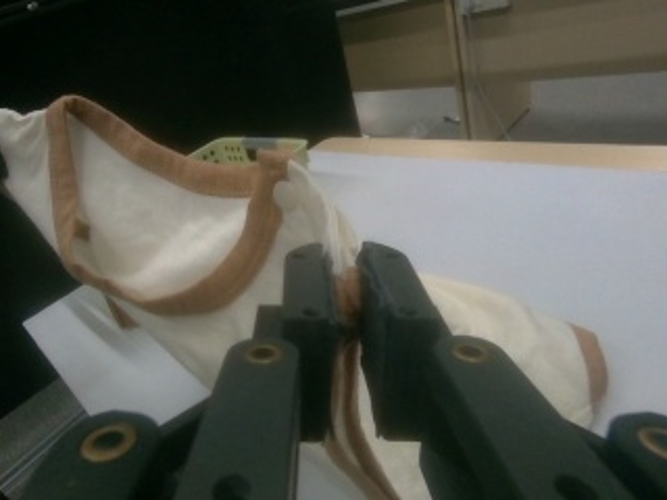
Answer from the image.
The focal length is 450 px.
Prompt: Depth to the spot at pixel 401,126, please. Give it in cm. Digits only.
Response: 265.8

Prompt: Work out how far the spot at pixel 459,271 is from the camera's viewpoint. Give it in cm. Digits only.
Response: 41.4

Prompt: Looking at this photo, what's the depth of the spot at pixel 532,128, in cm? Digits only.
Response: 217.7

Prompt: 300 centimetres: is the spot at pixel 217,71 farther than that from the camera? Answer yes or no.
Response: No.

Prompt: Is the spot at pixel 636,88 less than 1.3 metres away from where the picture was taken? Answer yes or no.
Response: No.

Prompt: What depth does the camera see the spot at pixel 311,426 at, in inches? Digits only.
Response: 3.0

